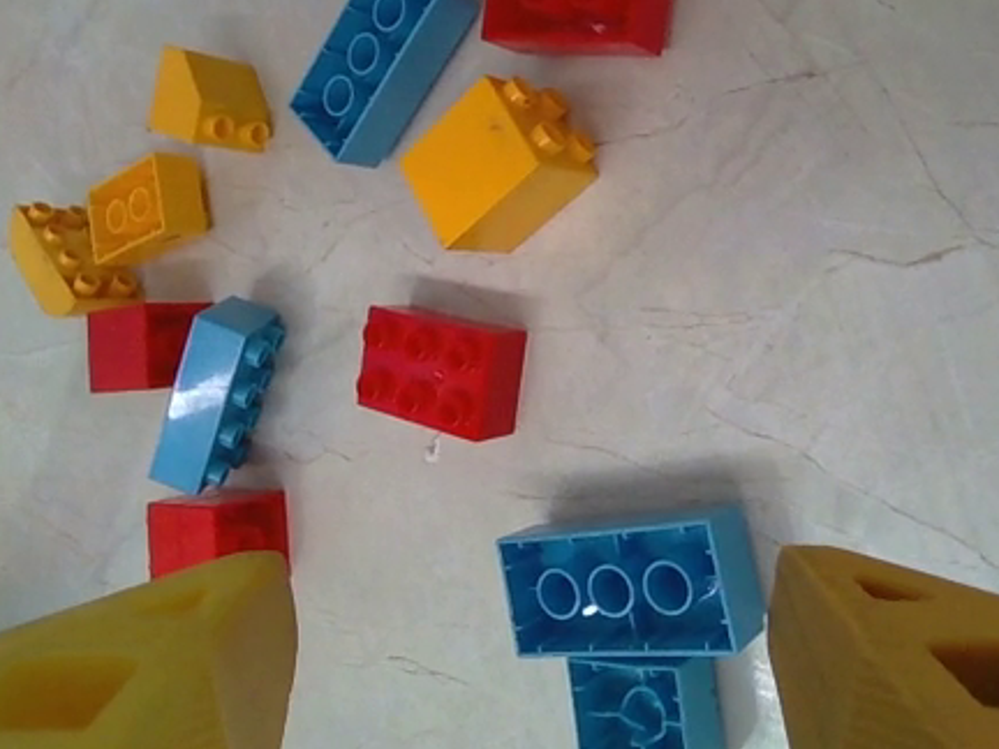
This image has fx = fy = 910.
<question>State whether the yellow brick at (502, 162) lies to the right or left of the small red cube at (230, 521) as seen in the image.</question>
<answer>right</answer>
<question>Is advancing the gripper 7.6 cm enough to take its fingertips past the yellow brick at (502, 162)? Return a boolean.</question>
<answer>false</answer>
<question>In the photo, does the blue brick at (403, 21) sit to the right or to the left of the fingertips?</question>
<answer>left</answer>
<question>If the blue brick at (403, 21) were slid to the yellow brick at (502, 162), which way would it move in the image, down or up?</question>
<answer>down</answer>
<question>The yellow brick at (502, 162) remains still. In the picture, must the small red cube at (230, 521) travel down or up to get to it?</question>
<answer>up</answer>
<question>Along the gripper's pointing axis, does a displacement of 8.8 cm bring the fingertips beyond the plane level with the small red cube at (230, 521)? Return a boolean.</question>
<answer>false</answer>
